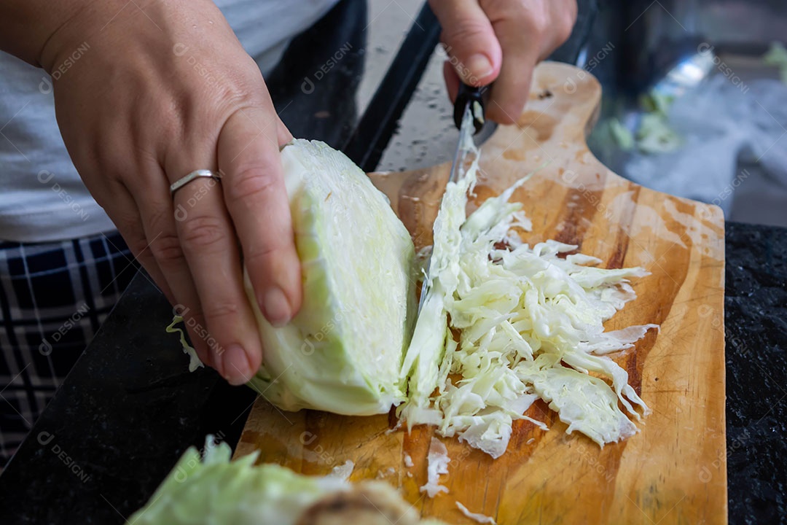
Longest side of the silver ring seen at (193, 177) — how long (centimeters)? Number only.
1.8
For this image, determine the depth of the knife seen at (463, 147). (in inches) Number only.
20.8
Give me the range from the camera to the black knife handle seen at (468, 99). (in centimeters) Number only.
52.4
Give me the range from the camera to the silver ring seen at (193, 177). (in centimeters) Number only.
37.1
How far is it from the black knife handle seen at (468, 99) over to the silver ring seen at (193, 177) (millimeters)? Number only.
196
